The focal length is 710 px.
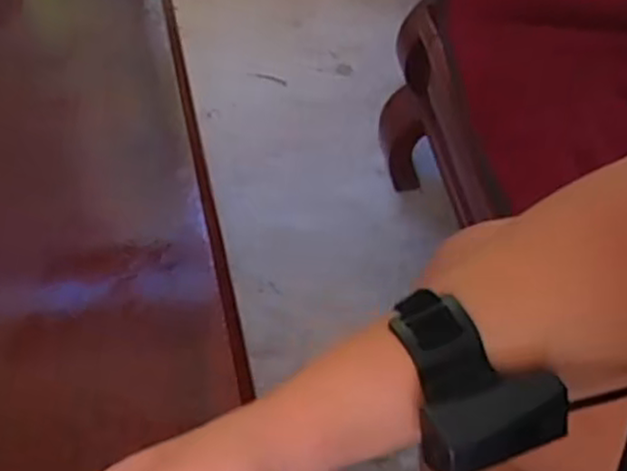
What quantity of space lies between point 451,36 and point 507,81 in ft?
0.29

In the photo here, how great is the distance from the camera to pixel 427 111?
1.15 m

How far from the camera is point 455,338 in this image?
1.182ft

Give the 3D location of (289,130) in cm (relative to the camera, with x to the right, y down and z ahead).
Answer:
(-5.5, -19.9, 142.2)

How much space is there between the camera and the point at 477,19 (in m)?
0.93

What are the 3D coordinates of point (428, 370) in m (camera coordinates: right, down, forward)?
(0.056, 0.070, 0.361)

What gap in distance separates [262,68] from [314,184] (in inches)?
12.55

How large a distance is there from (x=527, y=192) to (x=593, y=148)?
0.08 m

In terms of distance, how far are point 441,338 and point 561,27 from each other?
27.00 inches

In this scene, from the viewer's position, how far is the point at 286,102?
1460 mm

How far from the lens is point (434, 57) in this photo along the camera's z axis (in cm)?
96.9

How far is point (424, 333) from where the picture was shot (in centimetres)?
36.3

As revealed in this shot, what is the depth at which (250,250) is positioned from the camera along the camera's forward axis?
1183 millimetres

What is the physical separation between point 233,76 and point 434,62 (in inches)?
23.15

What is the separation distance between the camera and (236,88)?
1.45 metres

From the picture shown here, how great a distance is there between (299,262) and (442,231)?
0.846ft

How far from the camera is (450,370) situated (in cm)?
36.1

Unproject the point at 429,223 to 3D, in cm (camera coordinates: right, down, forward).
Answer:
(19.1, -1.5, 125.2)
